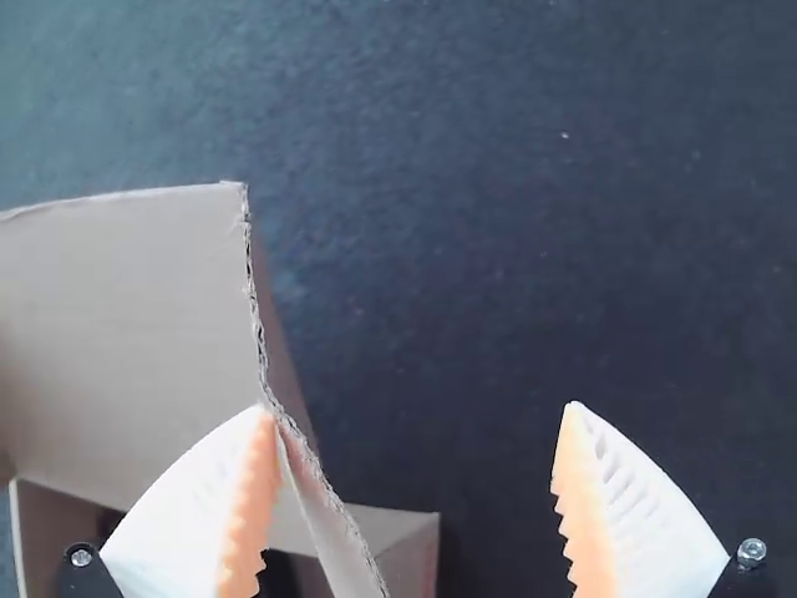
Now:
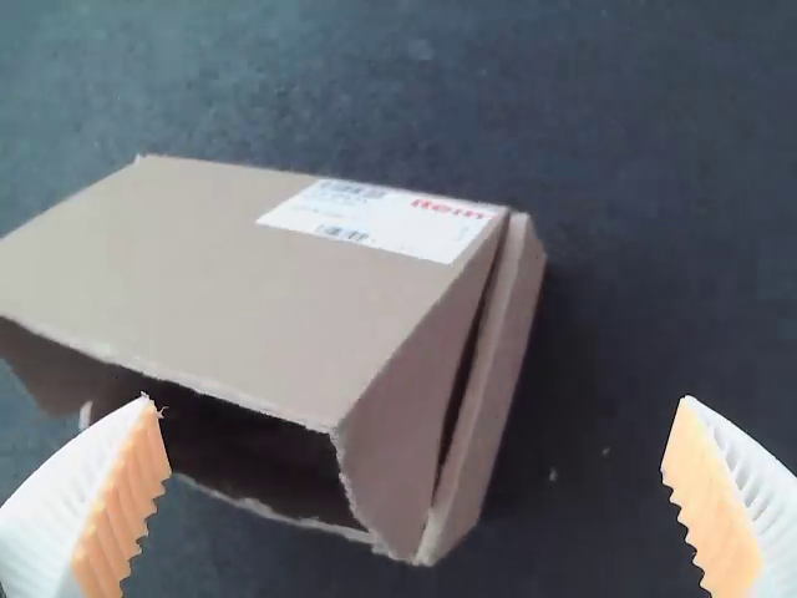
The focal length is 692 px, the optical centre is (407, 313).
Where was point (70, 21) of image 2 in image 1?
out of view
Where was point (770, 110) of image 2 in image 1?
[723, 304]
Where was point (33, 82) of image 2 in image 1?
out of view
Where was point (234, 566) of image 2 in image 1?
out of view
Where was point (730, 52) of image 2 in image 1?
[673, 231]
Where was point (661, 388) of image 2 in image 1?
out of view
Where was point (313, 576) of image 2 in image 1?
out of view
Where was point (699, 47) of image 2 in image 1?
[633, 231]
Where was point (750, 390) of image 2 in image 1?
out of view
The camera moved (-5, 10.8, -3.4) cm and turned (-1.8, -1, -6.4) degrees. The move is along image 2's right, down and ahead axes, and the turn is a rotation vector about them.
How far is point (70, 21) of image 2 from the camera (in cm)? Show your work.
Match in image 1: out of view, so can't triangulate
Estimated depth: about 44.5 cm
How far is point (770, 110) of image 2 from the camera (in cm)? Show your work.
Match in image 1: (723, 304)
Lens distortion: too large to triangulate
Estimated depth: about 29.1 cm
